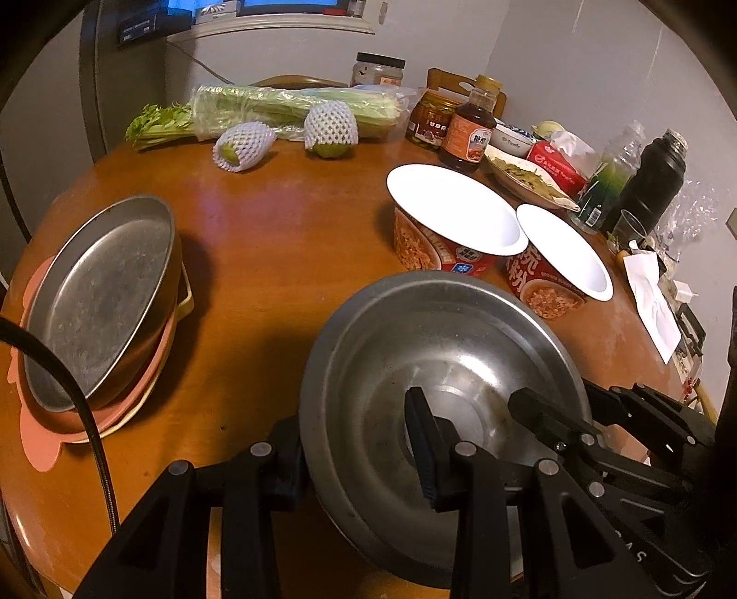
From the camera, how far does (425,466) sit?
0.264 ft

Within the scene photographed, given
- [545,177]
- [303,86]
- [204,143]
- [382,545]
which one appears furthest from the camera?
[303,86]

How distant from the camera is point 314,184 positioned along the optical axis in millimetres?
250

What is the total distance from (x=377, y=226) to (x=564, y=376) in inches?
7.03

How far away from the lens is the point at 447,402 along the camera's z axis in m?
0.145

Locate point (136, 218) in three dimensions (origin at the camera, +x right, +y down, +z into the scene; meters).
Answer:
(-0.150, -0.068, 0.130)

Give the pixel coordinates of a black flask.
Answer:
(653,179)

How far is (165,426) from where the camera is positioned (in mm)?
109

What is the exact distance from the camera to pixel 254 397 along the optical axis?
0.131m

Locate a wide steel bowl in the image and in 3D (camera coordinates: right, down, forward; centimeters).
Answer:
(441, 351), at (4.2, 1.6, 15.0)

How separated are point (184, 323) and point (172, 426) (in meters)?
0.062

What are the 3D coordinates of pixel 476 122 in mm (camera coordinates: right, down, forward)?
(145, -260, 281)

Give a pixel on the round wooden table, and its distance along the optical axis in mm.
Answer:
(277,230), 202 mm

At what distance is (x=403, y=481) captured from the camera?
11.5 centimetres

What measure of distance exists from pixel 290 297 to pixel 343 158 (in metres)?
0.223

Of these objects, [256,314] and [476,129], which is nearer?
[256,314]

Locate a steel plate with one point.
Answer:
[105,295]

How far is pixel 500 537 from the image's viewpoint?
1.72 inches

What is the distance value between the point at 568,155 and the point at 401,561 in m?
0.625

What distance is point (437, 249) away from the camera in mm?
166

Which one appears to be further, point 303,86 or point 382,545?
point 303,86
